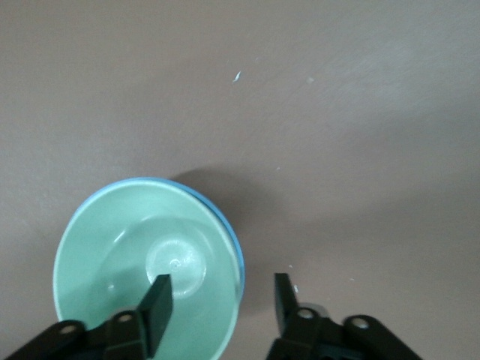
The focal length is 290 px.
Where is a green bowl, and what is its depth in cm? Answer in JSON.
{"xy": [140, 229], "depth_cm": 21.7}
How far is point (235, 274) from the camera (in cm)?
17.0
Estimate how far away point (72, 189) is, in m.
0.252
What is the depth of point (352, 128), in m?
0.228
